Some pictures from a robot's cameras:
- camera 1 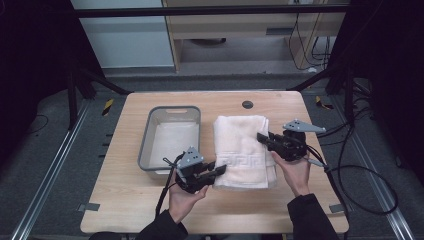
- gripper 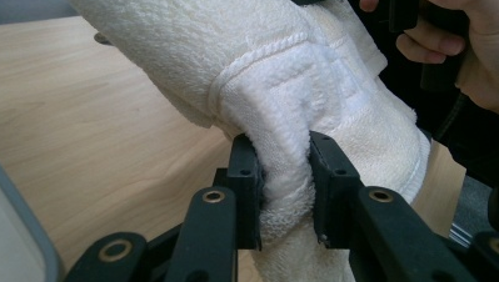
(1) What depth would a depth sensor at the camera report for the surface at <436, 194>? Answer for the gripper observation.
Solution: 32.4 cm
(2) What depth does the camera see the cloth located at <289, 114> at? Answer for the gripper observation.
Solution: 9.3 cm
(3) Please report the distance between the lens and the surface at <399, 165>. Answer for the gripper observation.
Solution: 13.0 cm
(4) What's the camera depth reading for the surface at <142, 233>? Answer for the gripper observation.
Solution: 22.3 cm
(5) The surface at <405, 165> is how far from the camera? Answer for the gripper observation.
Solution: 13.4 cm
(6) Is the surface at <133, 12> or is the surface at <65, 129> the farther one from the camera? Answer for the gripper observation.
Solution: the surface at <65, 129>
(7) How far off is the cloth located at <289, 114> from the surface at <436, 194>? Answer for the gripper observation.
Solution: 32.3 cm
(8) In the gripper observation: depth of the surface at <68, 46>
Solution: 38.0 cm
